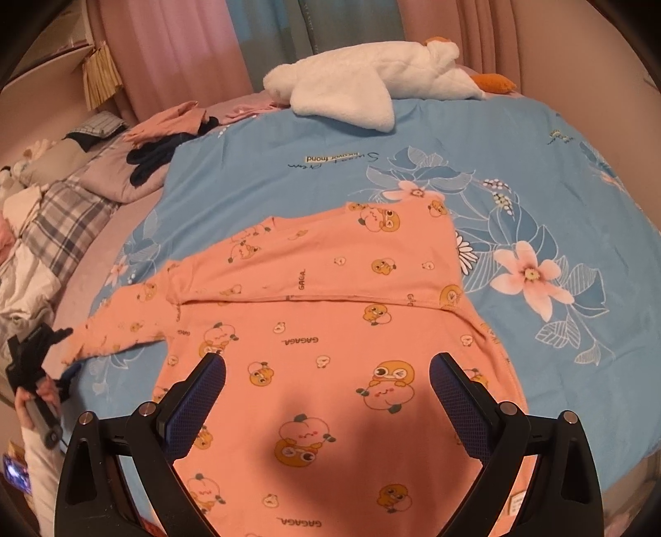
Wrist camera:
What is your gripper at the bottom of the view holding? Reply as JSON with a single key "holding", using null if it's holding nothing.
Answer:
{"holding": null}
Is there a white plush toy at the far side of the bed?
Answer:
Yes, there is.
Could you work out the distance between the peach shirt near <331, 351> and the spot at pixel <430, 276>?
Answer:
12.0 cm
checking depth order, the spot at pixel <167, 323> or the peach shirt near <331, 351> nearer the camera?
Answer:
The peach shirt near <331, 351>
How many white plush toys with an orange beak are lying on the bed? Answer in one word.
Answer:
One
